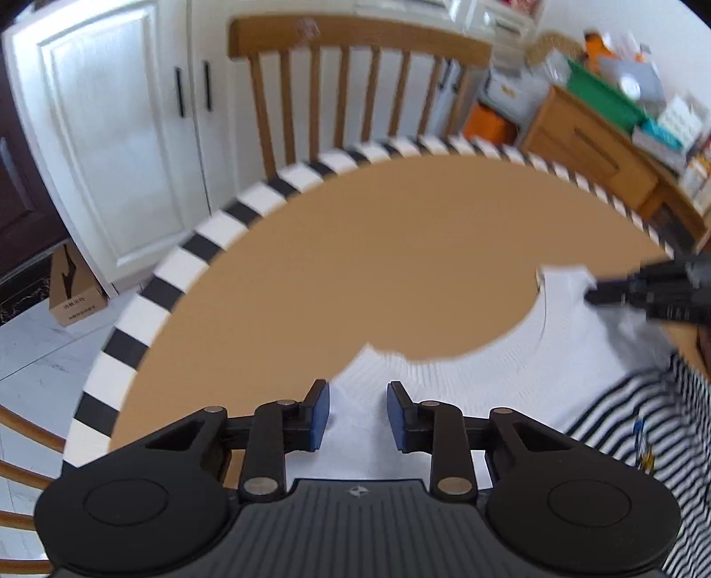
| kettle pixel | Not in view. |
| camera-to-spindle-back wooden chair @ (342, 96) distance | 48.6 cm. |
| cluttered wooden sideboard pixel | (590, 151) |
